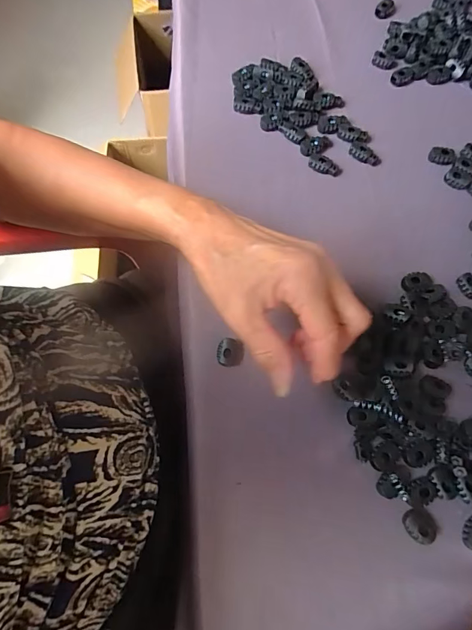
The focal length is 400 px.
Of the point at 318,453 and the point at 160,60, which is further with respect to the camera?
the point at 160,60

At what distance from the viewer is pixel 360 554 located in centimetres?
27.8

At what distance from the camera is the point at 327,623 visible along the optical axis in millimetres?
264

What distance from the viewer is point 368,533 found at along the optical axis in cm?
28.3

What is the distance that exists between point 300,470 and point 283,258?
6.49 inches

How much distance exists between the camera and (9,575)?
0.213 meters

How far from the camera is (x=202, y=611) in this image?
0.879 ft

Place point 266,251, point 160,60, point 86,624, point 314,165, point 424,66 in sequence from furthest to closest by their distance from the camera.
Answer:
point 160,60, point 424,66, point 314,165, point 86,624, point 266,251

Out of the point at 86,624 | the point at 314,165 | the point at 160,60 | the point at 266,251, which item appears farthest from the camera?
the point at 160,60

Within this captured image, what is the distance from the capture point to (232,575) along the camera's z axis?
274 mm

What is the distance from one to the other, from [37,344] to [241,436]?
0.172 m

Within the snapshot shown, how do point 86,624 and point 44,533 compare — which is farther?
point 86,624

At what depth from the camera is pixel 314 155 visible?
1.255 feet

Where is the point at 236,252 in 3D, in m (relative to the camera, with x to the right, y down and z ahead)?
(0.001, -0.038, 0.240)

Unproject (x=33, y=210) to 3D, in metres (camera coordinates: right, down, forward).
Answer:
(-0.162, -0.084, 0.318)

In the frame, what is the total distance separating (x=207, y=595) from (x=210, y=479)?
0.239 feet

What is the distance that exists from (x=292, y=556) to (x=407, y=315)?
20.2 cm

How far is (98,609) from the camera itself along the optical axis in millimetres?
273

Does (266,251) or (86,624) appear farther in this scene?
(86,624)

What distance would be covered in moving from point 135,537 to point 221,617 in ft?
0.256

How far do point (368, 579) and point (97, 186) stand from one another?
331 millimetres

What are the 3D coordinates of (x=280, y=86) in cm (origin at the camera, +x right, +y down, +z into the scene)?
(4.6, -23.3, 40.7)

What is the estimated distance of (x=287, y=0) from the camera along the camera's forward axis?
0.468 m
